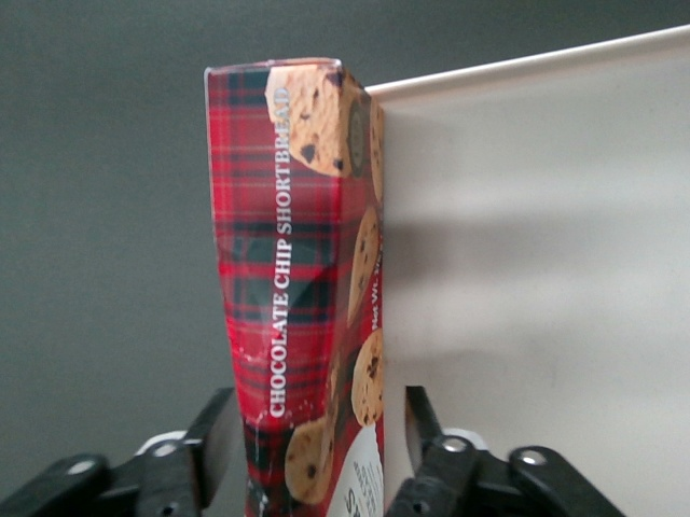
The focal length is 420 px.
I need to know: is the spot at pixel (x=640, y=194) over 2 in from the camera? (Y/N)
Y.
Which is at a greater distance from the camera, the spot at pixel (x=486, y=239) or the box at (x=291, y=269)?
That would be the spot at pixel (x=486, y=239).
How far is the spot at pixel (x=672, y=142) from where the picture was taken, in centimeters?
14.2 cm.
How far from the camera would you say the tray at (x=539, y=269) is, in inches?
6.1 in.
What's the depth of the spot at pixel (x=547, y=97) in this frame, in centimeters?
Estimated at 14.7 cm.
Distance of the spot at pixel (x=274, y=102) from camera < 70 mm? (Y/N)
N.
